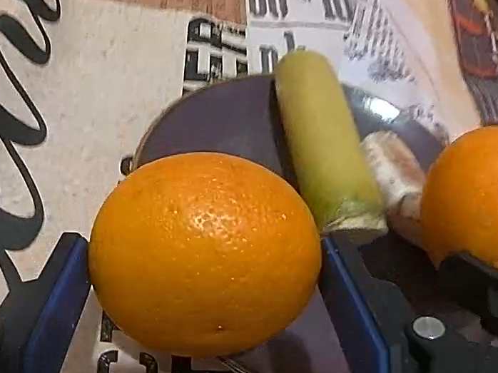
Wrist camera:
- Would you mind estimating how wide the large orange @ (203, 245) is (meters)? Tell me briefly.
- I'd put it at 0.058 m.
